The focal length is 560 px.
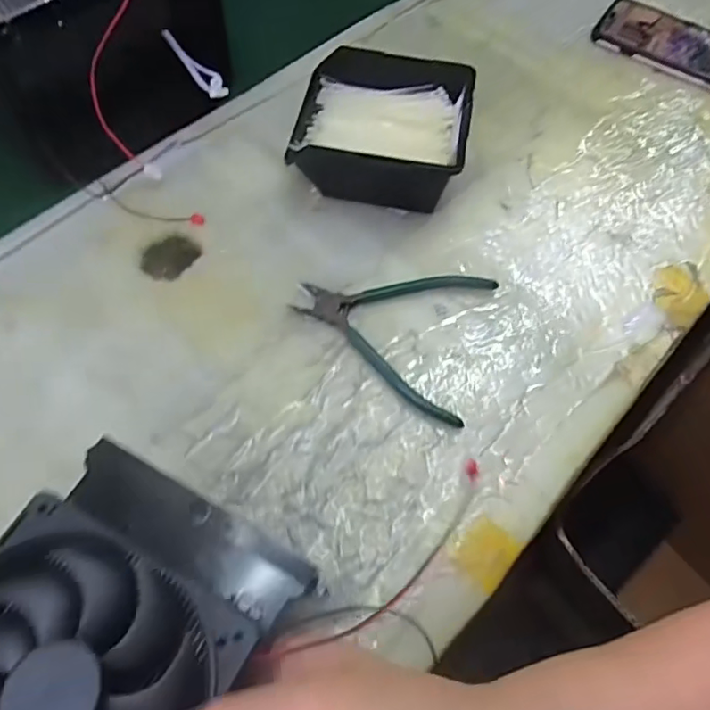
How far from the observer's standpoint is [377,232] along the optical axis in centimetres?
44.7

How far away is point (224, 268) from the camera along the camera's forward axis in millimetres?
429

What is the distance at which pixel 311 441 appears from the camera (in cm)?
36.4

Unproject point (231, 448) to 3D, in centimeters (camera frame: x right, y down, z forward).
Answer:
(-8.0, 6.0, 36.0)

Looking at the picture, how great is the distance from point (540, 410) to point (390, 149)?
0.756 ft

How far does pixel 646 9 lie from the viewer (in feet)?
1.91

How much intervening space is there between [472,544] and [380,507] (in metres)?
0.06

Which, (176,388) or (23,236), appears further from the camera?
(23,236)

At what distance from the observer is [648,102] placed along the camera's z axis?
0.53 meters

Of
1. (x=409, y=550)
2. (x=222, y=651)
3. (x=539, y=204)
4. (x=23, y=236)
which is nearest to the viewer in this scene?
(x=222, y=651)

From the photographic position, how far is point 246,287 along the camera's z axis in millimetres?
422

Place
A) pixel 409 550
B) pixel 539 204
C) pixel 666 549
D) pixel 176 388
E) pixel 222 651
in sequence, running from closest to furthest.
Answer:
pixel 222 651
pixel 409 550
pixel 176 388
pixel 539 204
pixel 666 549

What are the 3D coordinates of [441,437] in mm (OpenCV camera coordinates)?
(57, 54, 366)

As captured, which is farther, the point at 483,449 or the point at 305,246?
the point at 305,246

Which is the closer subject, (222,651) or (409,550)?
(222,651)

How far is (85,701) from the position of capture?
0.721ft

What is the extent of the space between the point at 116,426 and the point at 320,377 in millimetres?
137

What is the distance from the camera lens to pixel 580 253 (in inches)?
17.60

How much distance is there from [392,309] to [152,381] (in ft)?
0.59

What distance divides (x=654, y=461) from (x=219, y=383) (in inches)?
28.28

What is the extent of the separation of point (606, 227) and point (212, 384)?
0.34 m

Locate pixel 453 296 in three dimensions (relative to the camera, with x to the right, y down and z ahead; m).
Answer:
(0.075, -0.045, 0.424)

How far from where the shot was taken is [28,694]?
0.720 feet
